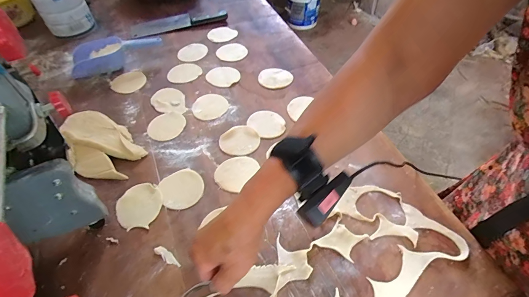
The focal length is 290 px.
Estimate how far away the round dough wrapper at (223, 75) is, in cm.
70.5
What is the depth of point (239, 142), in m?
0.576
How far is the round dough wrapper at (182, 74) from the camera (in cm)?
71.4
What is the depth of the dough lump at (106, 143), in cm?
56.7
